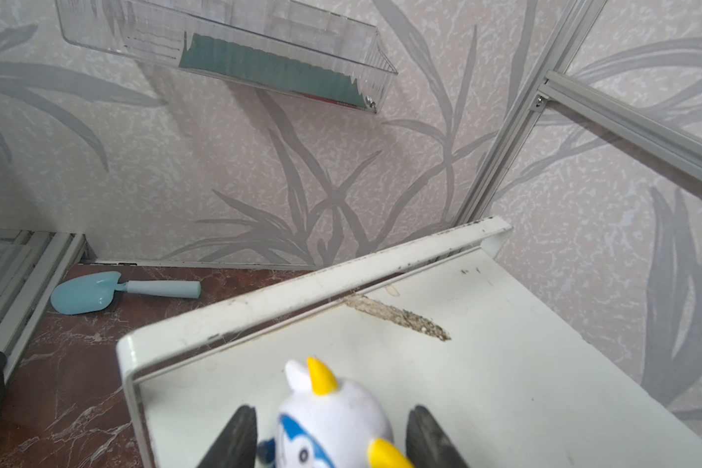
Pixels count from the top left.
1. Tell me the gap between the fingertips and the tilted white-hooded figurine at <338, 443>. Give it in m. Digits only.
0.026
